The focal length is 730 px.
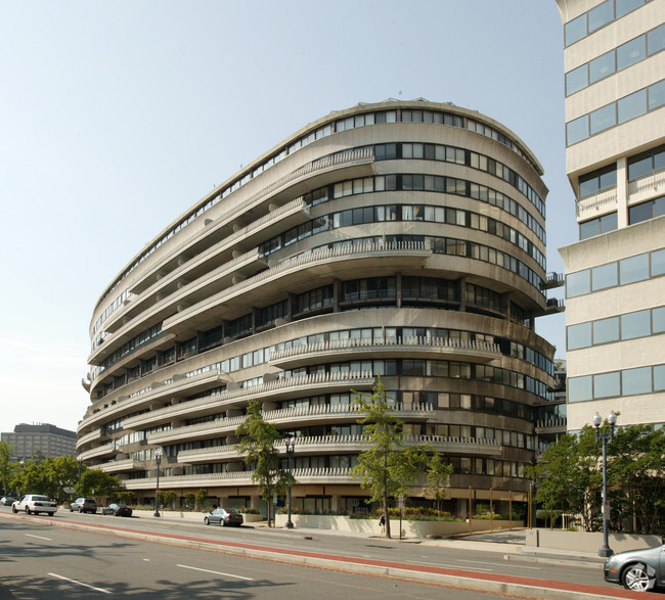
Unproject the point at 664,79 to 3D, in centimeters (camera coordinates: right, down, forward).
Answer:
(1705, -1135, 3772)

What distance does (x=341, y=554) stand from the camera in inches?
1071

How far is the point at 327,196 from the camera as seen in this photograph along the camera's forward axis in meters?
66.4

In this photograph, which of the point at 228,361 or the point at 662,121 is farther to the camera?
the point at 228,361

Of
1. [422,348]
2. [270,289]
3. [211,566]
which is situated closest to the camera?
[211,566]

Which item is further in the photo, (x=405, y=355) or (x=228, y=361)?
(x=228, y=361)

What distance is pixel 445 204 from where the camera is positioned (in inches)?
2478

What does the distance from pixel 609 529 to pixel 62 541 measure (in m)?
24.8

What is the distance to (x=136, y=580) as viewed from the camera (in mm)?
17938

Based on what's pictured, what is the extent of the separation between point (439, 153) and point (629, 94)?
25.6m

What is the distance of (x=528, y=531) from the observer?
36.9m

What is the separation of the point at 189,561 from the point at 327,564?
186 inches

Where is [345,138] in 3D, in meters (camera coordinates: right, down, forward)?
(1.14, -14.37, 65.31)

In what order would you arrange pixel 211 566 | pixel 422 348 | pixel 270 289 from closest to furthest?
pixel 211 566 → pixel 422 348 → pixel 270 289

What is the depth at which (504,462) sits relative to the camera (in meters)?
63.5

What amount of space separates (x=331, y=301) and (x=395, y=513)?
21197 millimetres

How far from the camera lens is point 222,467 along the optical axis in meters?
76.1

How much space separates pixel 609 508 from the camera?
30.6 metres

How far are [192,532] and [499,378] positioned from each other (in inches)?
1282

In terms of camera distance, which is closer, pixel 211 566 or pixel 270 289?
pixel 211 566

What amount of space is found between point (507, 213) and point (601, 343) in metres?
31.0

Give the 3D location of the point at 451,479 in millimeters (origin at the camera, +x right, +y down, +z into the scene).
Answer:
(9574, 14464, 59000)

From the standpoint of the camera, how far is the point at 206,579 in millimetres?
17984
